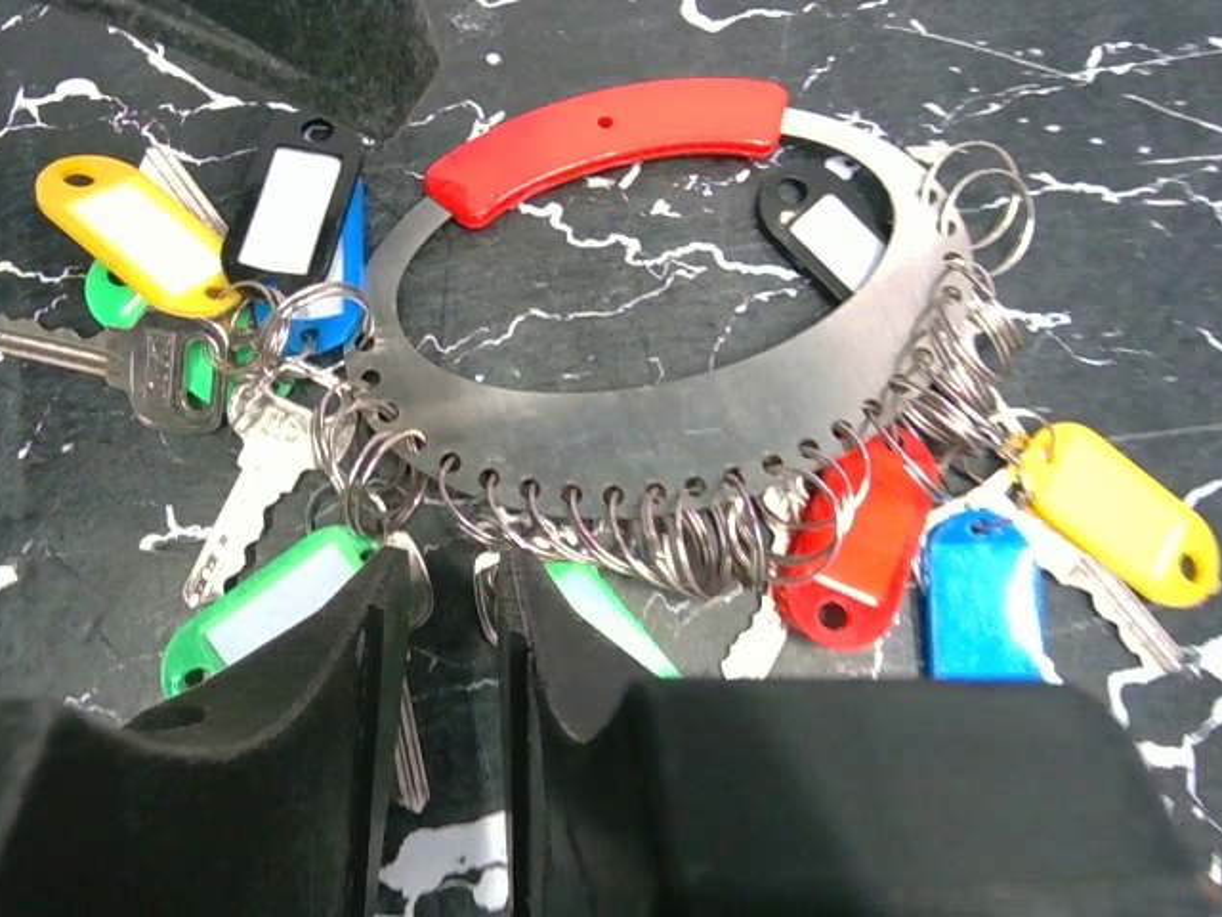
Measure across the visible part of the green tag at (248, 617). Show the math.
Actual size ≈ 4.6 cm
Edge pixels: (161, 678), (364, 537)
Size in the image = sqrt((364 - 161)^2 + (678 - 537)^2) = 247 px
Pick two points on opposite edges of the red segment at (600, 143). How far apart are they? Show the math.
Actual size ≈ 8.0 cm
Edge pixels: (427, 187), (784, 97)
Size in the image = sqrt((784 - 427)^2 + (187 - 97)^2) = 368 px
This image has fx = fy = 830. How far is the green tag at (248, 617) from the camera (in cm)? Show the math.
Depth = focal length * actual size / size in the image = 830 * 4.6 / 247 = 15.5 cm
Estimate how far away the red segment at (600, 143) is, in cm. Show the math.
Depth = focal length * actual size / size in the image = 830 * 8.0 / 368 = 18.0 cm
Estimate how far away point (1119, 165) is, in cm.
18.8
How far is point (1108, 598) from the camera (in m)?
0.169
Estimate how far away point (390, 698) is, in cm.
14.2
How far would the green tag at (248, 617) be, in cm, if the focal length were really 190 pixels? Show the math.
Depth = focal length * actual size / size in the image = 190 * 4.6 / 247 = 3.5 cm
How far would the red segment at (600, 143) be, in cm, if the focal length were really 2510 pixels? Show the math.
Depth = focal length * actual size / size in the image = 2510 * 8.0 / 368 = 54.6 cm
